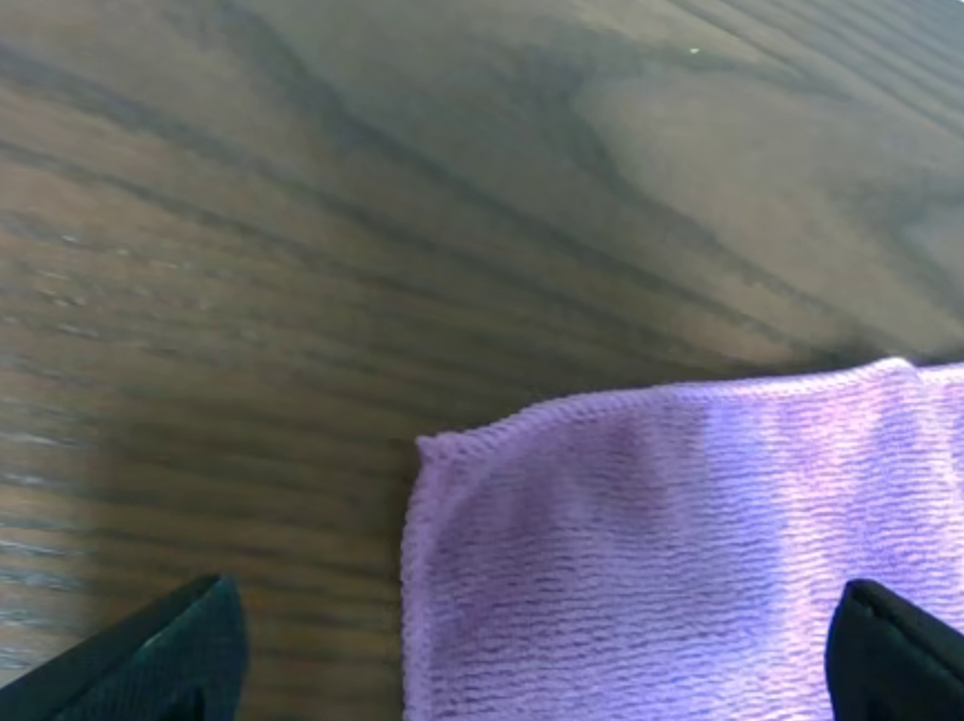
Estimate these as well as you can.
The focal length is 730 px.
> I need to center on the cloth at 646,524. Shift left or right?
right
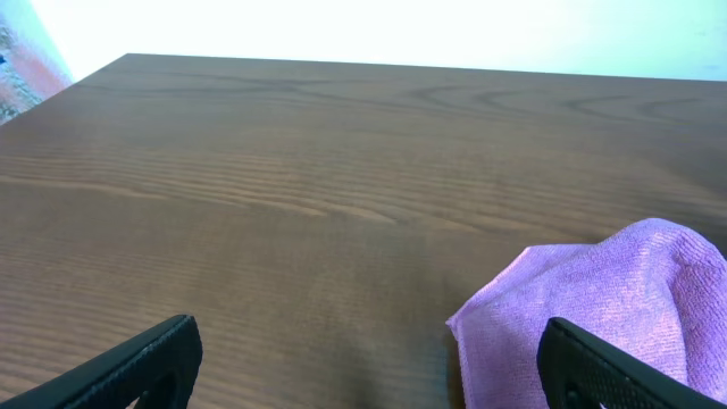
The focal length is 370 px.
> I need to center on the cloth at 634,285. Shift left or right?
right
